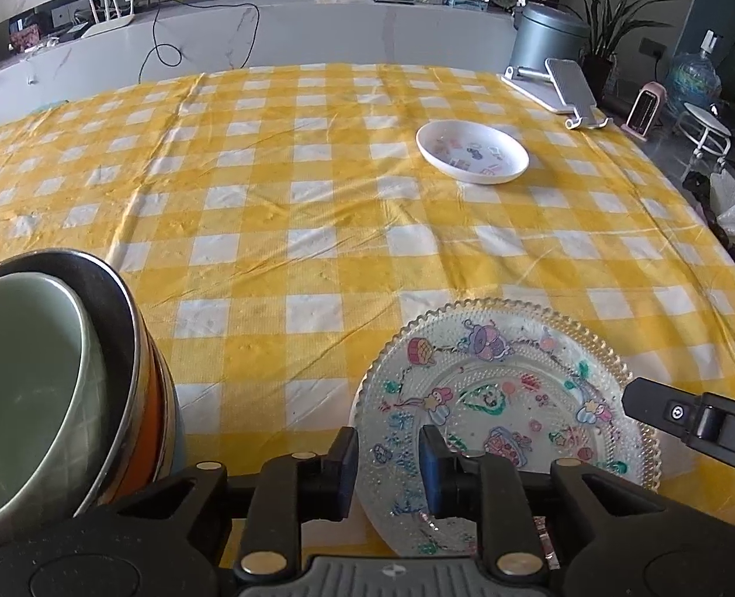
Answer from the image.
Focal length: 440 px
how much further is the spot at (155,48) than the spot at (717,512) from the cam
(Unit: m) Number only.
1.011
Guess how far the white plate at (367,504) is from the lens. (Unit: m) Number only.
0.156
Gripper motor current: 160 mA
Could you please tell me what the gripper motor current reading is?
The gripper motor current is 160 mA.
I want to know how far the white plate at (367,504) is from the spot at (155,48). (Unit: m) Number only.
1.557
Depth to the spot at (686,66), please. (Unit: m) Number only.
1.448
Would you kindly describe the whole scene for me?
A table is covered with a yellow and white checked cloth, and a black gripper reaches in from the bottom of the picture. A clear, patterned plate with a beaded rim lies by the gripper, with nested bowls on the left and a small white dish farther back. Various household items are visible beyond the table.
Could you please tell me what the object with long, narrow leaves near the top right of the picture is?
It is a potted plant.
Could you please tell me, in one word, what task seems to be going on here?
Stacking
